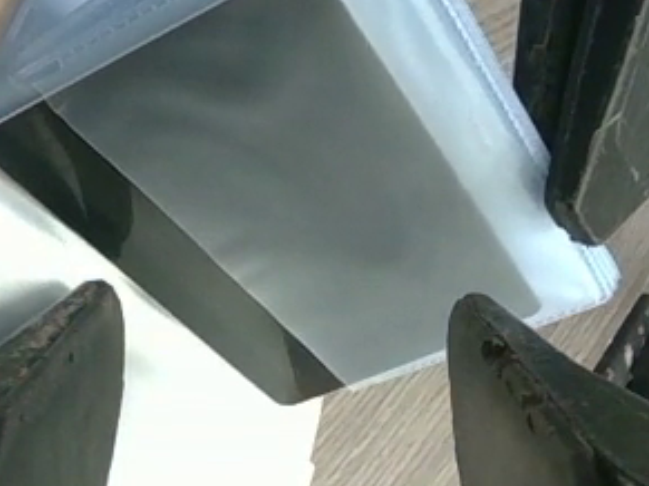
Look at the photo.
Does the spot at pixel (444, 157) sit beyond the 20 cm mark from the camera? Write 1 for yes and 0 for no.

0

